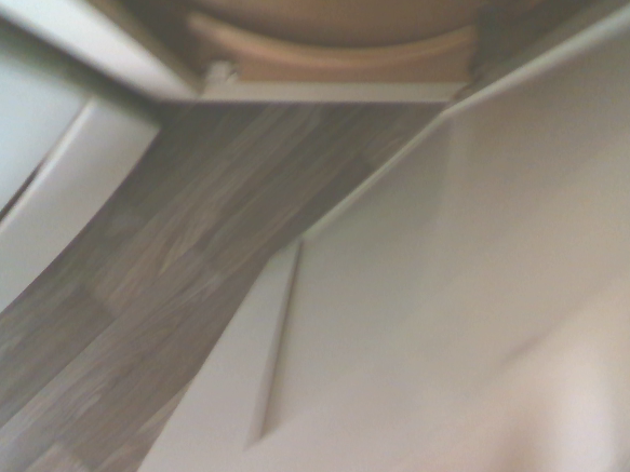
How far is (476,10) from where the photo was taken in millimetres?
714

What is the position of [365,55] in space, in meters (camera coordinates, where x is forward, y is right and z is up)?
(0.781, 0.061, 0.215)

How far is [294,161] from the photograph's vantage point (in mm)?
883

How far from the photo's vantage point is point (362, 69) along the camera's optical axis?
0.81m

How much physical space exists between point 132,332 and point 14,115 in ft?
1.54

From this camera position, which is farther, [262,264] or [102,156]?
[262,264]

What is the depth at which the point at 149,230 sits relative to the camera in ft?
2.93

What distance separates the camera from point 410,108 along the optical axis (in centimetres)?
87.5

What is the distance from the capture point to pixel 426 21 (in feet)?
2.42

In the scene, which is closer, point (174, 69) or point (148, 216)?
point (174, 69)

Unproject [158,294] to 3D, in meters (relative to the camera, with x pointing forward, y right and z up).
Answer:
(0.902, -0.214, -0.080)

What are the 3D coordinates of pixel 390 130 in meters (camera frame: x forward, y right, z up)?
(0.878, 0.102, 0.143)

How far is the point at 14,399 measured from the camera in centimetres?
91.6

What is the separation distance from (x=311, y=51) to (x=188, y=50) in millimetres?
144

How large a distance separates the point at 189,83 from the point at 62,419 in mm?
511

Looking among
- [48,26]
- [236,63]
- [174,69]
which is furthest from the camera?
[236,63]

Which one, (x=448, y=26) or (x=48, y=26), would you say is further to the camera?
(x=448, y=26)

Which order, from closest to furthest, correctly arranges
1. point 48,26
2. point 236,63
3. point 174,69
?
point 48,26, point 174,69, point 236,63

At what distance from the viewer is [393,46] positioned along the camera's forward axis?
2.536 feet

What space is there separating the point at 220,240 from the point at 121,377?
234 mm

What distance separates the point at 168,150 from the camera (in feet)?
2.89

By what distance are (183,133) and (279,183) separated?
14.3 centimetres

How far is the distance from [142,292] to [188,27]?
362 mm
